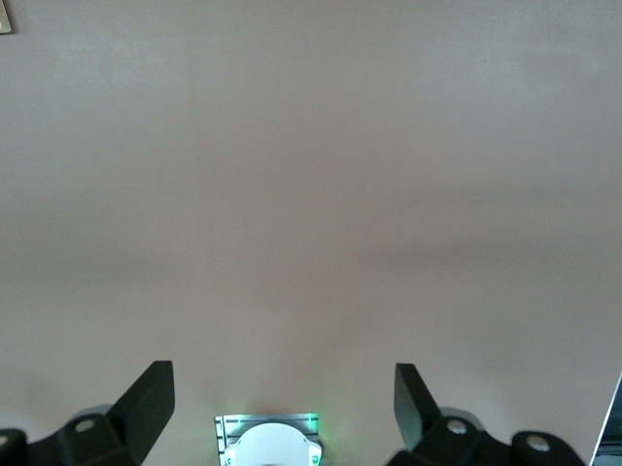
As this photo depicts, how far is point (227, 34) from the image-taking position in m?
0.50

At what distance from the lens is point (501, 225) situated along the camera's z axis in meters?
0.60

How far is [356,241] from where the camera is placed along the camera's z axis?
59.8 centimetres

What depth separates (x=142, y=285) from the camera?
612mm

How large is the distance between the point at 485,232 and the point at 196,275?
470 millimetres

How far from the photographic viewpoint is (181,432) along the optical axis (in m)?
0.72

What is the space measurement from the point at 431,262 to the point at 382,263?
0.263 feet

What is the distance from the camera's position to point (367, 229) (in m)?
0.59

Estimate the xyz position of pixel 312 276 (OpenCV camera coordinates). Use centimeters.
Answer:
(-0.2, 6.8, 61.6)

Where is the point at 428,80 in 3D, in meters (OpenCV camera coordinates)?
(0.161, -0.217, 0.524)

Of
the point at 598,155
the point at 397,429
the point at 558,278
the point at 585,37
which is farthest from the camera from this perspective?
the point at 397,429

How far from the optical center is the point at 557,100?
21.18 inches

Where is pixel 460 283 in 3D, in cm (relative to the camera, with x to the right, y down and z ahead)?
(24.6, 8.3, 62.9)

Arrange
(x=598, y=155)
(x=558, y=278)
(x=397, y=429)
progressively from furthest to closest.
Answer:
1. (x=397, y=429)
2. (x=558, y=278)
3. (x=598, y=155)

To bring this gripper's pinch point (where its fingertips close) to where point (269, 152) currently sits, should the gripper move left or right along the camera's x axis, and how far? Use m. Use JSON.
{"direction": "left", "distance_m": 0.053}

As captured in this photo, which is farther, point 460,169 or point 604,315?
point 604,315

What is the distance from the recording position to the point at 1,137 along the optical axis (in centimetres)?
53.1

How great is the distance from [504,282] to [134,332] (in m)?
0.64

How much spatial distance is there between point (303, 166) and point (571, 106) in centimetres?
40.0

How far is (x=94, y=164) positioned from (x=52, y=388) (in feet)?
1.41

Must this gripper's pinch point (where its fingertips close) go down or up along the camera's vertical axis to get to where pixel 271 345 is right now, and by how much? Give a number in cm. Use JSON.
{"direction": "down", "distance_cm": 13.4}

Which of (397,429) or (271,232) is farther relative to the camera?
(397,429)

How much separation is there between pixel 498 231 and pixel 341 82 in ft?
1.12

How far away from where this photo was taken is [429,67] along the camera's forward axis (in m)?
0.52

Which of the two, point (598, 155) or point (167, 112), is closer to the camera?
point (167, 112)

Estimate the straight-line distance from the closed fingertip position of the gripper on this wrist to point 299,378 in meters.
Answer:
0.56

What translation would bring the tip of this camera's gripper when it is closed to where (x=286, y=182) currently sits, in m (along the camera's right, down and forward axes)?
(-0.030, -0.138, 0.400)
